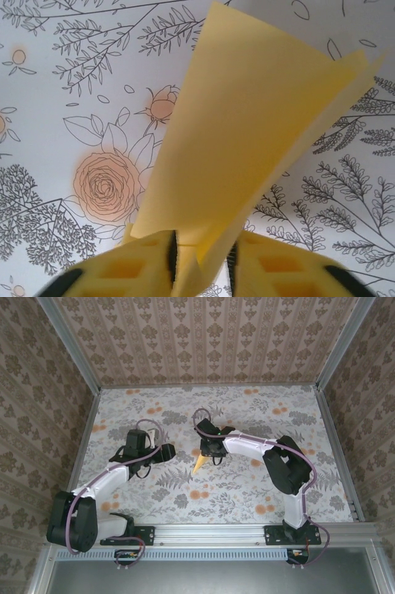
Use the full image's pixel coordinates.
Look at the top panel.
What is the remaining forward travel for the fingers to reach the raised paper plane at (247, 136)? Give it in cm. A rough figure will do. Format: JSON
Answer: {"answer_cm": 3}
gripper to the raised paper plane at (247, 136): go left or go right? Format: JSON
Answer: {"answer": "right"}
